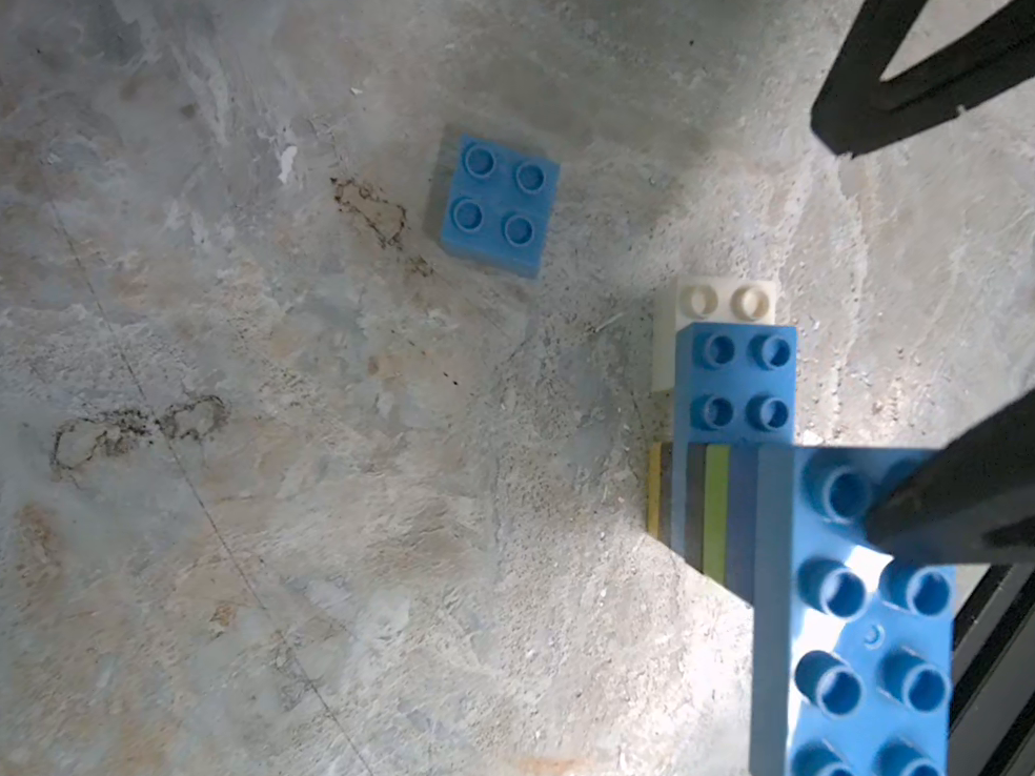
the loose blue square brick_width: 1.3 in
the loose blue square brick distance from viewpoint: 8.8 in
